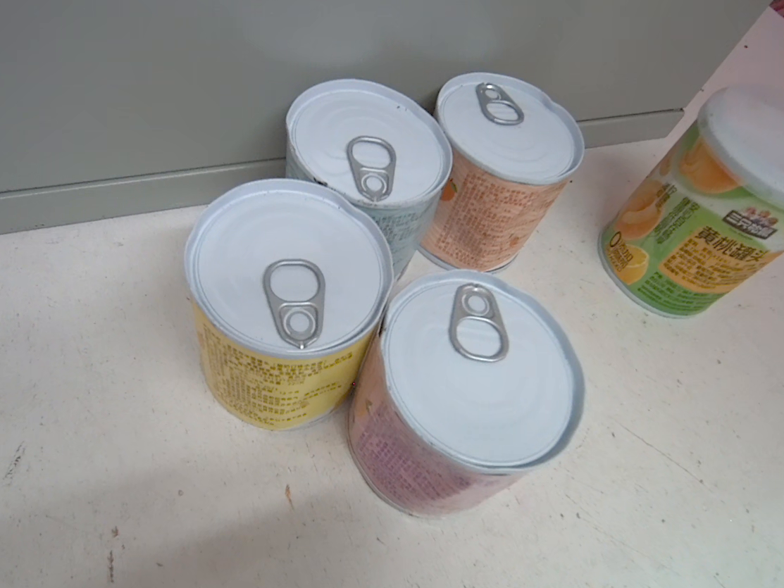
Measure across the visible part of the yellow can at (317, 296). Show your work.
Physical size ≈ 7.0 cm
Edges: (195, 318), (391, 284)
Size in the image = √((391 − 195)² + (318 − 284)²) = 199 px
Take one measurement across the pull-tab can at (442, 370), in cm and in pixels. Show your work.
Physical size ≈ 7.1 cm
Edges: (397, 296), (511, 482)
Size in the image = √((511 − 397)² + (482 − 296)²) = 218 px
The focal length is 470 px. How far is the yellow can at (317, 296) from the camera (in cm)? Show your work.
Depth = focal length × physical size ÷ size in the image = 470 × 7.0 ÷ 199 = 16.5 cm
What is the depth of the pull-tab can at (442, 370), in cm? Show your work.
Depth = focal length × physical size ÷ size in the image = 470 × 7.1 ÷ 218 = 15.3 cm
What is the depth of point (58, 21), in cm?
16.9
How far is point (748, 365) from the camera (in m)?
0.269
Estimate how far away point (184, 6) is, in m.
0.179
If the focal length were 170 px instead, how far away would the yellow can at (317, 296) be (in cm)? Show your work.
Depth = focal length × physical size ÷ size in the image = 170 × 7.0 ÷ 199 = 6.0 cm
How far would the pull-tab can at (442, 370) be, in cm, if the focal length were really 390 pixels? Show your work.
Depth = focal length × physical size ÷ size in the image = 390 × 7.1 ÷ 218 = 12.7 cm
